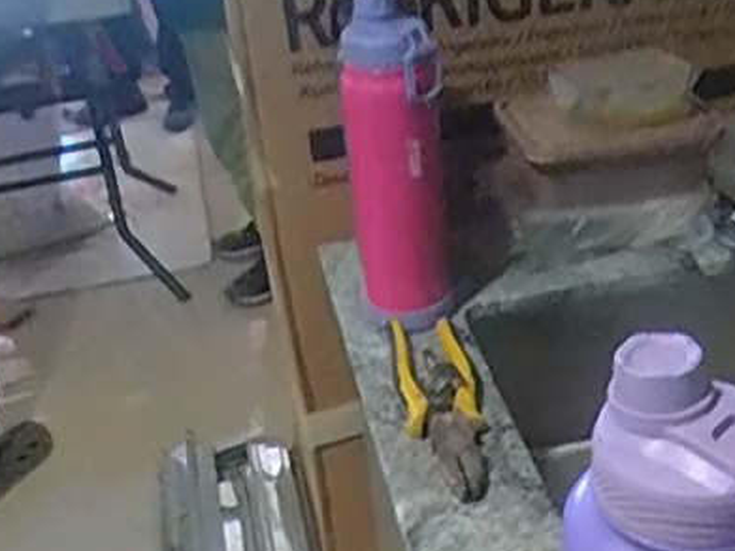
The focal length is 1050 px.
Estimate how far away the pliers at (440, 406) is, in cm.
81.9
